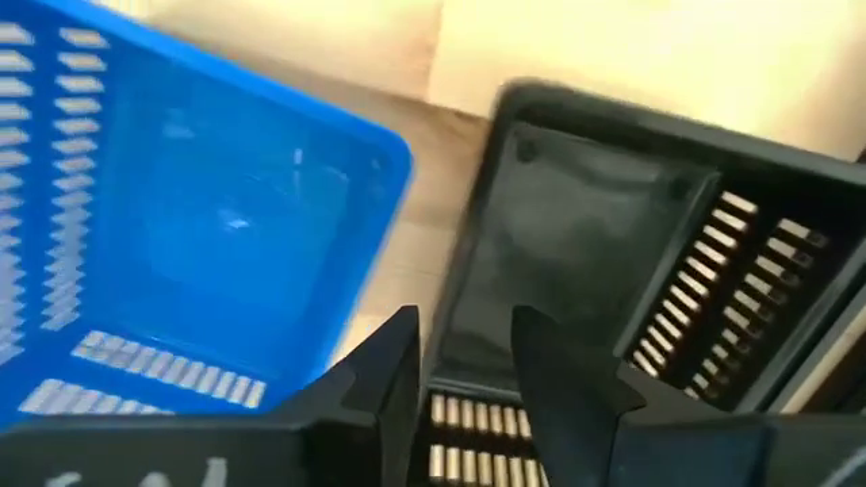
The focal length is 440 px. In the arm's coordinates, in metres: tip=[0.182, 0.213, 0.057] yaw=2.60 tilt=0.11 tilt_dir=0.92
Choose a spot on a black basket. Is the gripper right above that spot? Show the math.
Black basket: at (663, 227)
Going straight down, the gripper lands at: (460, 216)
Offset right in the image ≈ 0.078 m
Offset up in the image ≈ -0.003 m
Image right, in the arm's axes = (cos(yaw), sin(yaw)) = (cos(2.60), sin(2.60)) = (-0.857, 0.516)
Image up, in the arm's axes = (-sin(yaw), cos(yaw)) = (-0.516, -0.857)
Move = offset right · image right + offset up · image up = 0.078 · (-0.857, 0.516) + (-0.003) · (-0.516, -0.857) = (-0.065, 0.043) m
Target = tip + move = (0.182, 0.213) + (-0.065, 0.043) = (0.117, 0.256) m
Length of the move = √((-0.065)² + 0.043²) = 0.078 m
Lined up (within 0.02 m)? 0.078 ≥ 0.02, so no
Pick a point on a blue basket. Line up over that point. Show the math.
Blue basket: at (199, 190)
Going straight down, the gripper lands at: (460, 216)
Offset right in the image ≈ -0.096 m
Offset up in the image ≈ 0.011 m
Image right, in the arm's axes = (cos(yaw), sin(yaw)) = (cos(2.60), sin(2.60)) = (-0.857, 0.516)
Image up, in the arm's axes = (-sin(yaw), cos(yaw)) = (-0.516, -0.857)
Move = offset right · image right + offset up · image up = -0.096 · (-0.857, 0.516) + 0.011 · (-0.516, -0.857) = (0.077, -0.059) m
Target = tip + move = (0.182, 0.213) + (0.077, -0.059) = (0.259, 0.154) m
Length of the move = √(0.077² + (-0.059)²) = 0.097 m
Lined up already (within 0.02 m)? 0.097 ≥ 0.02, so no
